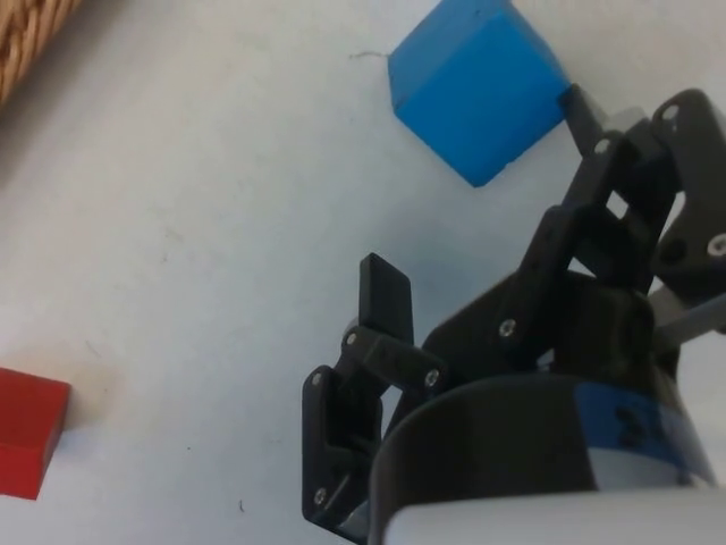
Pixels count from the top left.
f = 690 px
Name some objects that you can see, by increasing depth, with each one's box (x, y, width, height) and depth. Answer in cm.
1. wicker basket: [0, 0, 81, 104], 21.8 cm
2. blue cube: [389, 0, 180, 186], 24.2 cm
3. red block: [0, 369, 70, 131], 39.1 cm

